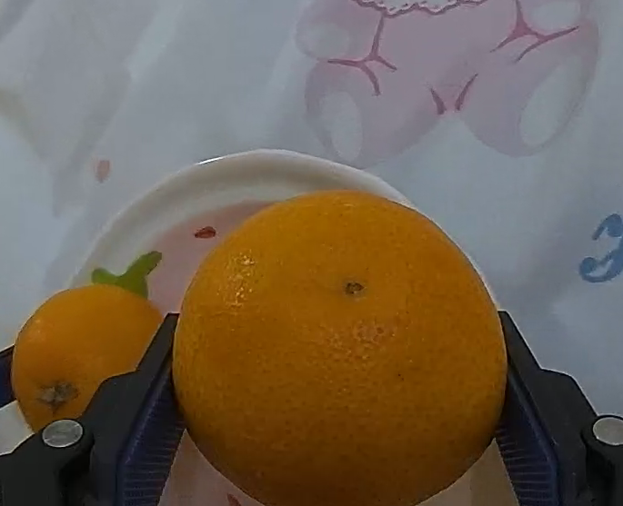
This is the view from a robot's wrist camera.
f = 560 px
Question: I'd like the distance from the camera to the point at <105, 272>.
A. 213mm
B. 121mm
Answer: A.

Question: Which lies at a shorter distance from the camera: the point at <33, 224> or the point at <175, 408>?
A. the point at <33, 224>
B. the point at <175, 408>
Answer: B.

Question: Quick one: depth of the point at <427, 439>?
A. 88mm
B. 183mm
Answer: A.

